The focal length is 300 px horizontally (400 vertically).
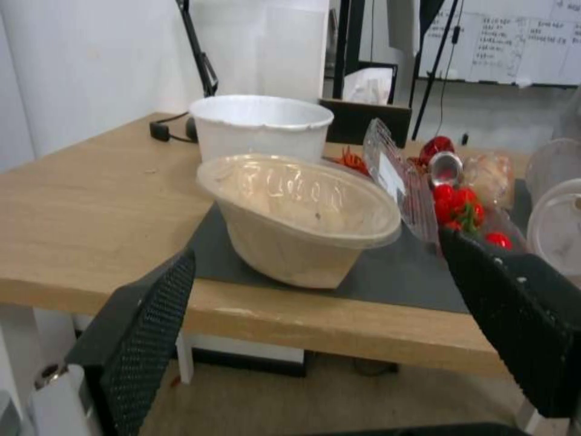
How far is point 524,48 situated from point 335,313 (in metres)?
2.84

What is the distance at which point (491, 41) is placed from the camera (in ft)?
7.26

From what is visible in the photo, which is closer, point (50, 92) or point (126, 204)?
point (126, 204)

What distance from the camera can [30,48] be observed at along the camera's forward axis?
2.650 ft

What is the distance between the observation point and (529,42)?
220.7 centimetres

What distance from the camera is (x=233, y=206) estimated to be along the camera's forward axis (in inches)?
9.18

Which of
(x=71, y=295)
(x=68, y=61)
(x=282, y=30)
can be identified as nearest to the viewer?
(x=71, y=295)

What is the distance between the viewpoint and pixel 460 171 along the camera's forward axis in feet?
1.54

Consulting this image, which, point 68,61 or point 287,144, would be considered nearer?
point 287,144

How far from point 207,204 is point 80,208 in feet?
0.51

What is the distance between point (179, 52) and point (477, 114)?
273.3 cm

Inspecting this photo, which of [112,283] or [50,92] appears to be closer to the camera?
[112,283]

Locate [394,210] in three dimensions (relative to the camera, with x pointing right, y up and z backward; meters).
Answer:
(0.092, 0.009, -0.259)

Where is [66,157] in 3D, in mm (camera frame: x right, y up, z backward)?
(-385, 87, -500)

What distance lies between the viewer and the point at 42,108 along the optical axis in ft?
2.82

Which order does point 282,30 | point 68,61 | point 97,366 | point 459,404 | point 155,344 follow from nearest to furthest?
point 97,366, point 155,344, point 282,30, point 68,61, point 459,404

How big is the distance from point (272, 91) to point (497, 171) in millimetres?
524

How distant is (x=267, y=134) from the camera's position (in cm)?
35.6

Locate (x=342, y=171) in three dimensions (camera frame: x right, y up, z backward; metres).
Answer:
(0.057, 0.044, -0.325)

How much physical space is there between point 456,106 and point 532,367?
9.937 ft

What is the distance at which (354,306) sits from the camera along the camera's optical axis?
0.850ft

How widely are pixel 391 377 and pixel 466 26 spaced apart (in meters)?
2.11

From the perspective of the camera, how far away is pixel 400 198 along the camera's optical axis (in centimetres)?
37.9
